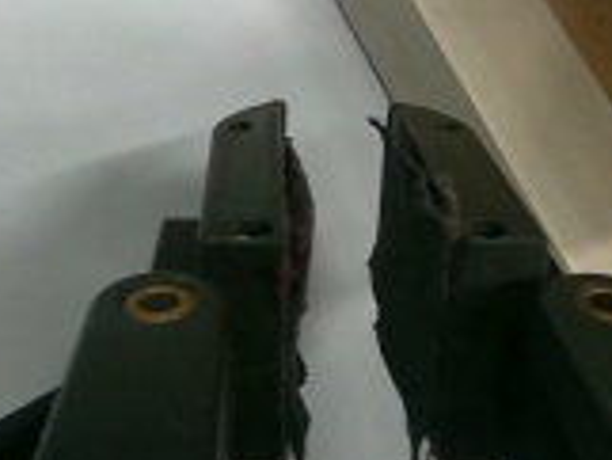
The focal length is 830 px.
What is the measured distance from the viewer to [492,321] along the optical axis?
78mm

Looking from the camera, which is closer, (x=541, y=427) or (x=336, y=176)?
(x=541, y=427)

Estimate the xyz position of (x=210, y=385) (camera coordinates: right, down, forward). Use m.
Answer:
(-0.007, 0.012, 0.063)

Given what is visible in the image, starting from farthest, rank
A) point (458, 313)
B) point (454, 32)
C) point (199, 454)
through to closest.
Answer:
1. point (454, 32)
2. point (458, 313)
3. point (199, 454)

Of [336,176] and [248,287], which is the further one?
[336,176]

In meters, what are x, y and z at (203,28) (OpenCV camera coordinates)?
(-0.018, -0.035, 0.139)

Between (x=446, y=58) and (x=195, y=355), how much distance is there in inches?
2.58

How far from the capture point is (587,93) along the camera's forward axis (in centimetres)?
12.5

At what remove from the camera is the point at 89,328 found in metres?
0.068

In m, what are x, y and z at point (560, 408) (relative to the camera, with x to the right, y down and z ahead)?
(0.020, 0.014, 0.068)

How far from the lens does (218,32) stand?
0.458ft

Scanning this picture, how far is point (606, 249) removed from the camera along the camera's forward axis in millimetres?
114

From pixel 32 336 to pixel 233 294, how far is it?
0.165 ft

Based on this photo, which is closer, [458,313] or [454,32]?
[458,313]

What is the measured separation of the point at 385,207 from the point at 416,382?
0.020 metres

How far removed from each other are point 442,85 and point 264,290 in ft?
0.179

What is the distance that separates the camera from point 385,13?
0.124 metres

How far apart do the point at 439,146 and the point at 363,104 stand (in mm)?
45

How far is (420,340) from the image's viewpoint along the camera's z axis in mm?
85

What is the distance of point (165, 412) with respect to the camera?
0.197 feet

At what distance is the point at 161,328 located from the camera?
0.068m

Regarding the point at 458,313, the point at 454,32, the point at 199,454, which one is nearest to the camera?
the point at 199,454

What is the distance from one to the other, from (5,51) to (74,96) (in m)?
0.013
